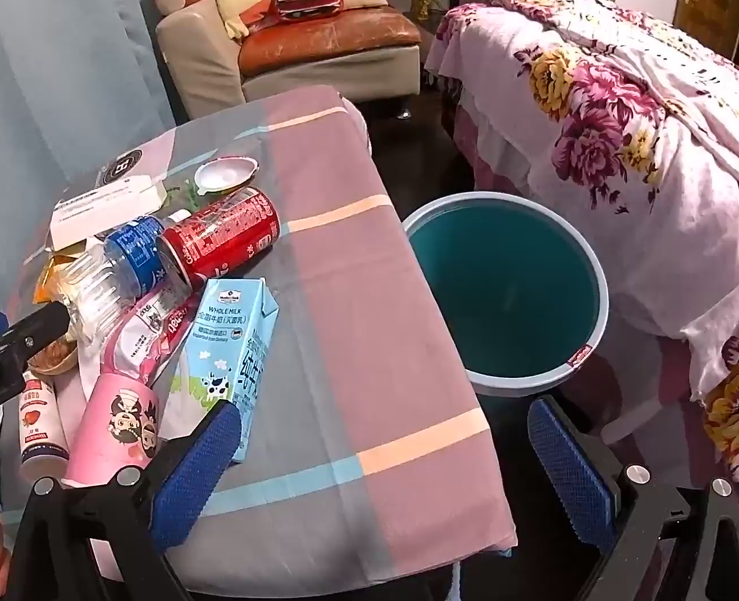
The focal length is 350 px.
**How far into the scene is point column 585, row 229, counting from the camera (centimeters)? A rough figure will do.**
40 cm

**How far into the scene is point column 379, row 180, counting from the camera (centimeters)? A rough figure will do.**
34 cm

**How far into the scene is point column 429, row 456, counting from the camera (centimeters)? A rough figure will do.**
20 cm

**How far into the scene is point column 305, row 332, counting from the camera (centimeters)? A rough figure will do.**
25 cm

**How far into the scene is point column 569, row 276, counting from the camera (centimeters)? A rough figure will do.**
36 cm

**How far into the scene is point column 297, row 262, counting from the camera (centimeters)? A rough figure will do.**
29 cm

